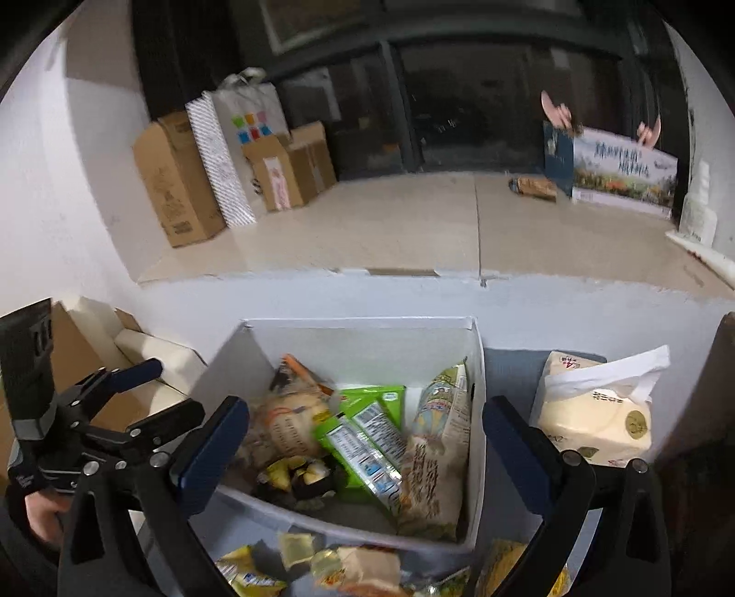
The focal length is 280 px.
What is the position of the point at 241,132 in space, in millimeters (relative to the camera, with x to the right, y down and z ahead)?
(-327, -502, 597)

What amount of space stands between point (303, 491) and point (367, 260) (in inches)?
11.40

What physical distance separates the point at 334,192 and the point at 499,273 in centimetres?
57.9

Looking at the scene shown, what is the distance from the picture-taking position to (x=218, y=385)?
29.8cm

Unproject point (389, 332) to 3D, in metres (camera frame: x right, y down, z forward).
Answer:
(0.029, 0.016, 0.297)

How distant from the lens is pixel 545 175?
564 mm

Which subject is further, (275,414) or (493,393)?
(493,393)

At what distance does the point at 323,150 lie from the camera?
2.398 ft

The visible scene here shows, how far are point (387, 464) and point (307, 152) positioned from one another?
0.738 m

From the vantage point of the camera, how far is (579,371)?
176 mm

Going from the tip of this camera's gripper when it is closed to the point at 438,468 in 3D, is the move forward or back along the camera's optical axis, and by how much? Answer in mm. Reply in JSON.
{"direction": "forward", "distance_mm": 78}

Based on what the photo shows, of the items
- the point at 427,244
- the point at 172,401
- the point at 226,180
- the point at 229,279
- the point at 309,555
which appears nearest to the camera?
the point at 309,555

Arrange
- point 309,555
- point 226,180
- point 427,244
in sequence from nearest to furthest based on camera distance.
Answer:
point 309,555 < point 427,244 < point 226,180

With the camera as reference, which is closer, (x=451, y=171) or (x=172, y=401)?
(x=451, y=171)

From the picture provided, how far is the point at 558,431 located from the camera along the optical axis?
7.58 inches

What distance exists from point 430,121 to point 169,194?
2.527 feet

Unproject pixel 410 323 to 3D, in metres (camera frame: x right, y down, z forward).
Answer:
(0.049, 0.006, 0.284)

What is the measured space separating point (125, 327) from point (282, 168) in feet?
3.486

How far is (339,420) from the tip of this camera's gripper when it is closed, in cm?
17.7

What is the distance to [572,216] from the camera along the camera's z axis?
37.2 cm

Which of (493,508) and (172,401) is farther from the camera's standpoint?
(172,401)

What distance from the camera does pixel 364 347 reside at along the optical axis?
31.9 cm

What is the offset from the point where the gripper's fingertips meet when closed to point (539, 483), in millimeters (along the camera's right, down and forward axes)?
(51, 12, -70)

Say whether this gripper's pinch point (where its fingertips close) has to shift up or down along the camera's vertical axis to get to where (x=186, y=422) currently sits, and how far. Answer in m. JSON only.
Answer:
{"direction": "down", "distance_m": 0.026}

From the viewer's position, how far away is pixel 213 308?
1.799 ft

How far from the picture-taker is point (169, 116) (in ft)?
1.532

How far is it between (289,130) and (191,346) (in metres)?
0.767
